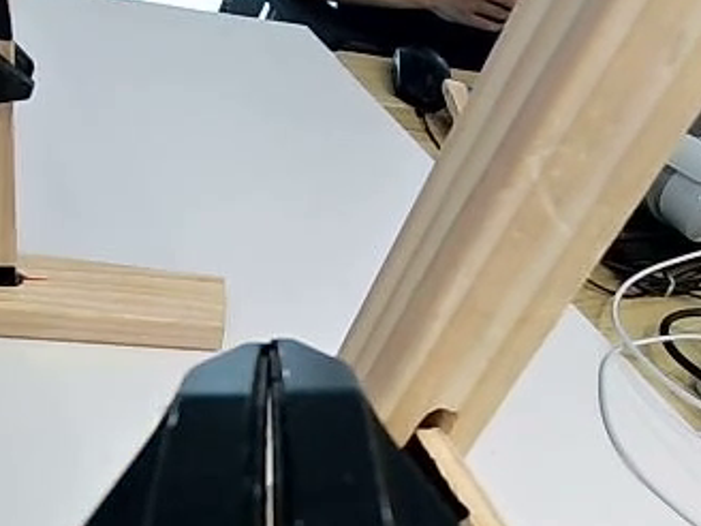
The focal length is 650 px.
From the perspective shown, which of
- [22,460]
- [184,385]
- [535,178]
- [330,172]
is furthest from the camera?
[330,172]

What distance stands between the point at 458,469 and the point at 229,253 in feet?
0.846

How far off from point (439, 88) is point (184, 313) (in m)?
0.455

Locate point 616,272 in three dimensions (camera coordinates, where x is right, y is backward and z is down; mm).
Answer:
(214, -564, 10)

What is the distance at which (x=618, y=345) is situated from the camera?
18.30 inches

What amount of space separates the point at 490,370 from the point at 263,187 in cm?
32.1

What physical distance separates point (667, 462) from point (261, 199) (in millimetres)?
287

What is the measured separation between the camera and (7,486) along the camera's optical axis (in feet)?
0.712

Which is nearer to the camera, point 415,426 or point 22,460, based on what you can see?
point 415,426

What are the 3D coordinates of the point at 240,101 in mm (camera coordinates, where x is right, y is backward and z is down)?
(-87, -511, -125)

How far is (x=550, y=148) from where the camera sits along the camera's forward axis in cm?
10.9

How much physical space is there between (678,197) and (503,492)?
361mm

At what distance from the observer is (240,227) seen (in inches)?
15.42

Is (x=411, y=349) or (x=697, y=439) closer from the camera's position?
(x=411, y=349)

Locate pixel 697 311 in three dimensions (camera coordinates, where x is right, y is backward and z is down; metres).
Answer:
(0.264, -0.536, 0.039)

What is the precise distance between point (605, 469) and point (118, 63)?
423mm

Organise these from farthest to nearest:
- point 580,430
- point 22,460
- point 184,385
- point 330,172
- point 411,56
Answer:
point 411,56
point 330,172
point 580,430
point 22,460
point 184,385

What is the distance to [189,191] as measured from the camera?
397mm

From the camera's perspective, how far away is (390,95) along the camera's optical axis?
66.8 centimetres

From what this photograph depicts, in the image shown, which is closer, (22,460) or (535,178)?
(535,178)

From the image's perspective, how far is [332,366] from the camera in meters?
0.091

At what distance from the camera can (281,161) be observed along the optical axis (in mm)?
468

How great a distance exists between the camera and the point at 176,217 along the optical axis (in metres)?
0.374
